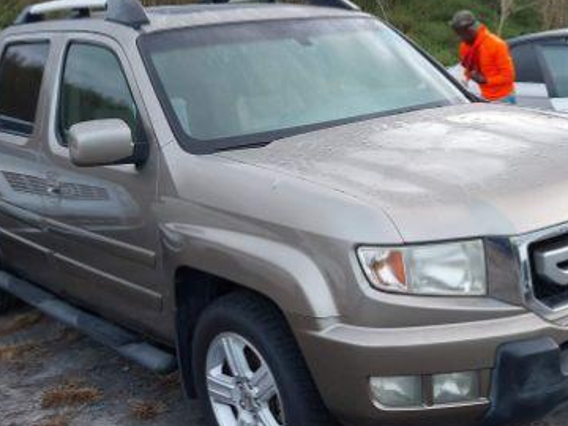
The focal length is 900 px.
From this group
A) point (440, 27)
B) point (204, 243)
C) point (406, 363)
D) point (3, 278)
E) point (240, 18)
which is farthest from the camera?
point (440, 27)

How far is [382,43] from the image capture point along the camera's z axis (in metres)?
4.53

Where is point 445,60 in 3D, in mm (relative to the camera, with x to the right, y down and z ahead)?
(3365, -3168, 18568)

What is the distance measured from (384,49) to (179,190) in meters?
1.50

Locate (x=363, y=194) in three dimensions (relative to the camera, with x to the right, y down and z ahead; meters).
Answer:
(0.26, -0.06, 2.92)

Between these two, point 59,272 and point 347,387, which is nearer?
point 347,387

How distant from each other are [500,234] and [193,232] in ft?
3.94

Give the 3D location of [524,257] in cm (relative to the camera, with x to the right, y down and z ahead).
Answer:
(76, 14, 279)

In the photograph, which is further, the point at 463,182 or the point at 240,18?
the point at 240,18

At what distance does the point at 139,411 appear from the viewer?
4277 millimetres

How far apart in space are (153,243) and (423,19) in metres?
19.0

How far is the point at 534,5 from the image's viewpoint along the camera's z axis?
2161 centimetres

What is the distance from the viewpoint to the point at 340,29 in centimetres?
447

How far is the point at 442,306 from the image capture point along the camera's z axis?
2.77 metres

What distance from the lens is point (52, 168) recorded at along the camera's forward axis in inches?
175

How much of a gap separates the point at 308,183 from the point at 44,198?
1.97 m

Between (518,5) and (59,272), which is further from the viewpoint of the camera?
(518,5)

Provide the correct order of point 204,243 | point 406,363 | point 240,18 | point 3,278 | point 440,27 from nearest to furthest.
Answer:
point 406,363
point 204,243
point 240,18
point 3,278
point 440,27

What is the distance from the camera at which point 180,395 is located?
4.44 m

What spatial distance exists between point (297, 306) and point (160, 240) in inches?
36.7

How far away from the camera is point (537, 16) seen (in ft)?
71.9

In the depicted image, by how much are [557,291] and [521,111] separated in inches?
53.1

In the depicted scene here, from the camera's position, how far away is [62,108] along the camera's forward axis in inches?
178
